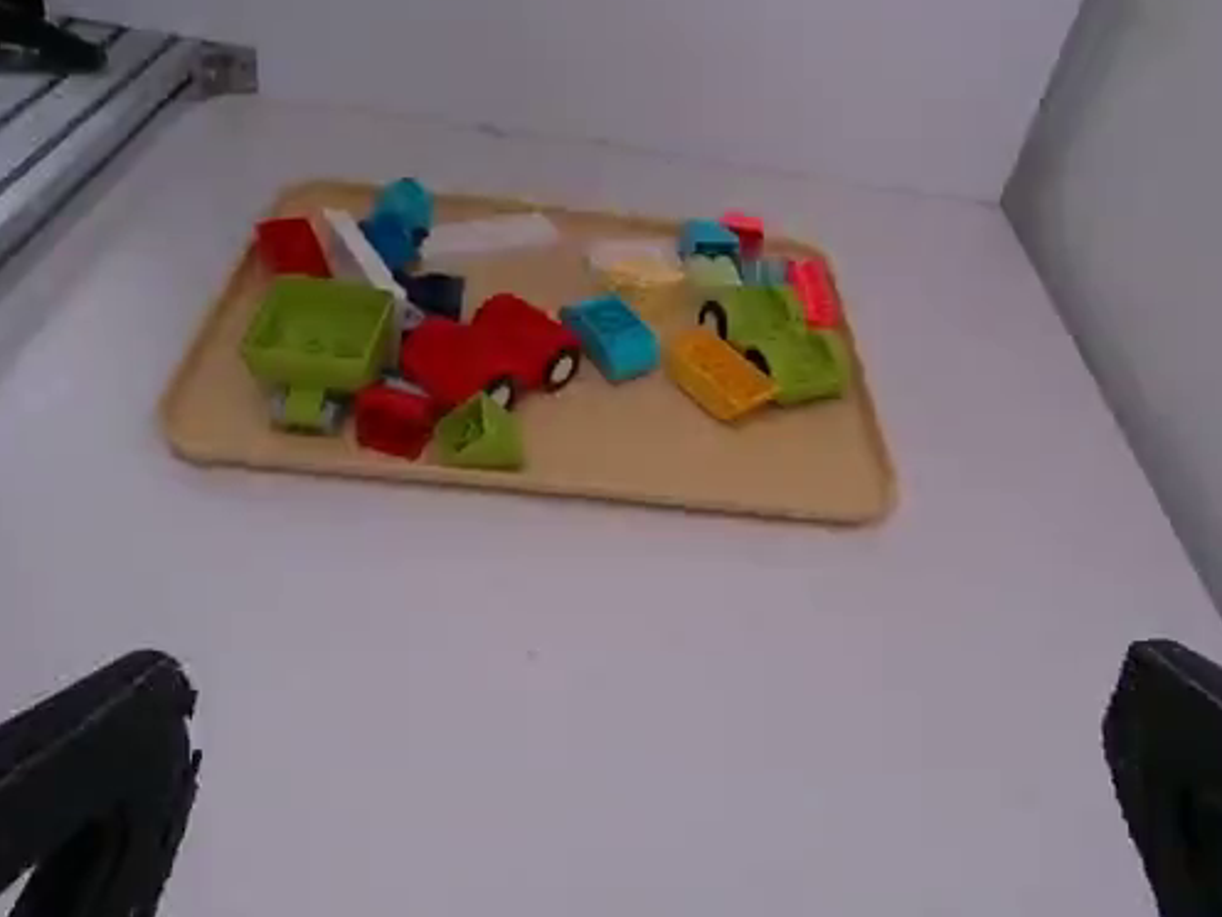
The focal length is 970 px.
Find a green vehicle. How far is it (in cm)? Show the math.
Position in the image: (314, 346)
Opposite edges: (242, 344), (381, 364)
Span in the image = √((381 - 242)² + (364 - 344)²) = 140 px
Physical span ≈ 6.8 cm
Distance from the camera = focal length · physical span / span in the image = 970 · 6.8 / 140 = 47.1 cm
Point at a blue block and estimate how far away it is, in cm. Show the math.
Position in the image: (622, 346)
Opposite edges: (584, 300), (644, 372)
Span in the image = √((644 - 584)² + (372 - 300)²) = 94 px
Physical span ≈ 5.8 cm
Distance from the camera = focal length · physical span / span in the image = 970 · 5.8 / 94 = 59.9 cm
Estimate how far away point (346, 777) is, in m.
0.356
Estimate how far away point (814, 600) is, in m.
0.458
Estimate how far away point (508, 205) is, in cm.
68.5
